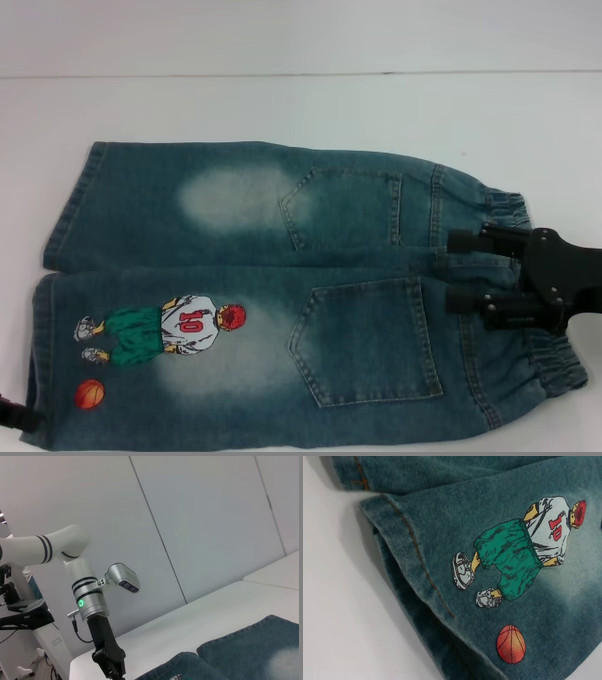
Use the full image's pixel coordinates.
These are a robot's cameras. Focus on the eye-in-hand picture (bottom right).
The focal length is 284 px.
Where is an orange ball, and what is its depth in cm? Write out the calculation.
Location: (511, 644)
Edge pixels: (511, 625), (511, 663)
Size in the image = 663 - 625 = 38 px
Actual size ≈ 2.7 cm
Depth = focal length · actual size / size in the image = 284 · 2.7 / 38 = 20.2 cm
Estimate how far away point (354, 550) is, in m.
0.161
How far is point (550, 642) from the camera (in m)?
0.228
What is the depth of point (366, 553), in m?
0.164
